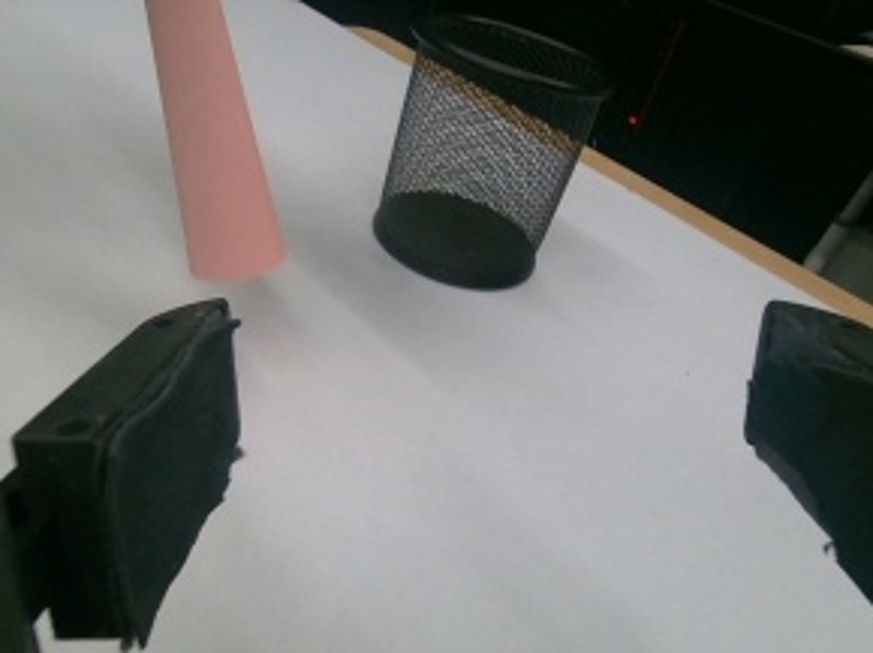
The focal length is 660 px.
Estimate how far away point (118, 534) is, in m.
0.06
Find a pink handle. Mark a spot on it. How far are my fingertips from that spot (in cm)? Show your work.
Where the fingertips would meet: pixel (486, 330), depth ≈ 11.2 cm
Pink handle: pixel (236, 242), depth ≈ 19.5 cm
Forward = object depth - fingertip depth = 19.5 - 11.2 = 8.3 cm
Right of the fingertips ≈ -6.8 cm
Down from the fingertips ≈ -2.1 cm
Total distance = sqrt(forward^2 + right^2 + down^2) = sqrt(8.3^2 + (-6.8)^2 + (-2.1)^2) = 10.9 cm
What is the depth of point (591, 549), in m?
0.20
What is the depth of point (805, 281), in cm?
45.2
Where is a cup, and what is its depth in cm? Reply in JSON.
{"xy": [504, 94], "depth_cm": 25.0}
